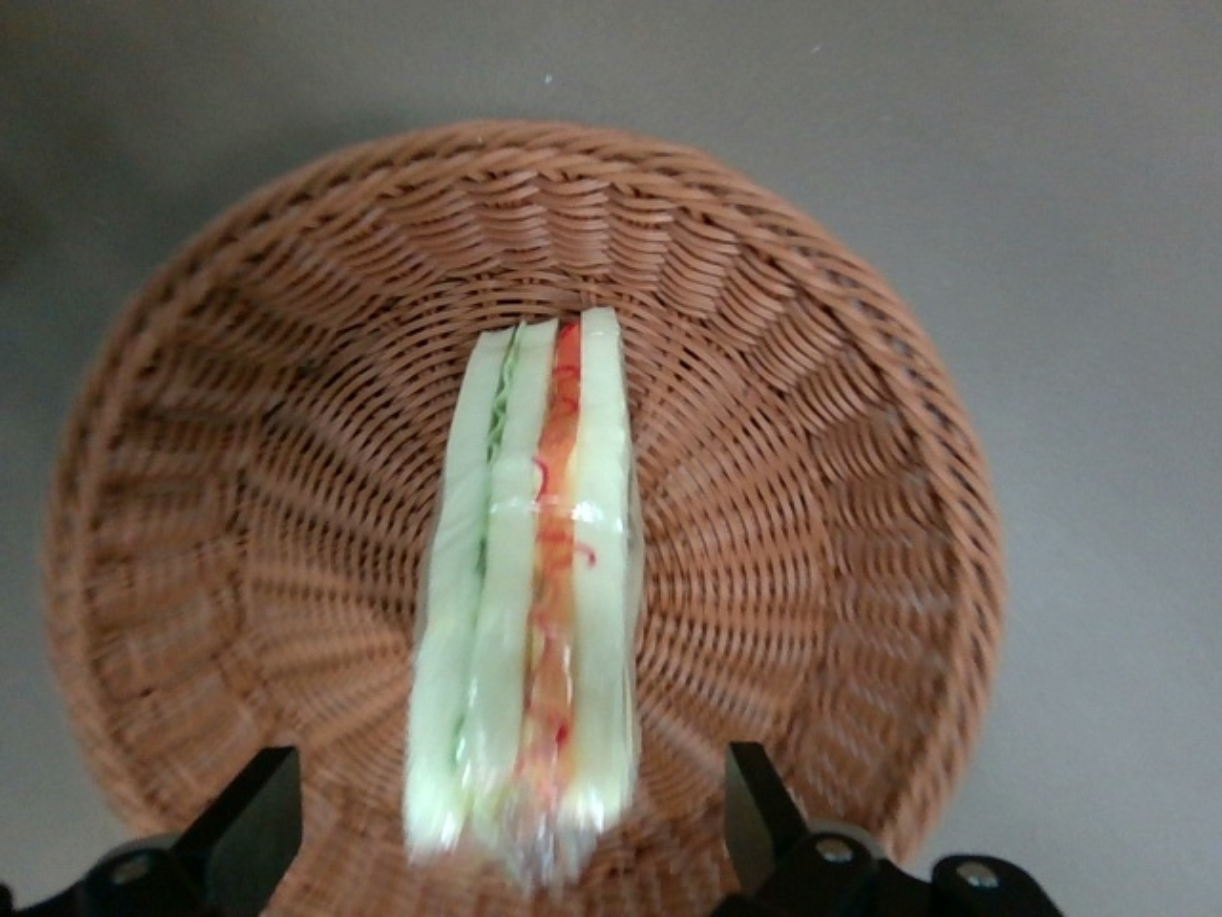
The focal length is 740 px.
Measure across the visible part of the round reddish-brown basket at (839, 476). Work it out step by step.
Actual span ≈ 28.3 cm
Edge pixels: (50, 519), (995, 519)
Span in pixels = 995 - 50 = 945 px
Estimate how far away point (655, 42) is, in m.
0.255
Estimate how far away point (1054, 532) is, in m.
0.281
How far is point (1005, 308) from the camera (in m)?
0.269
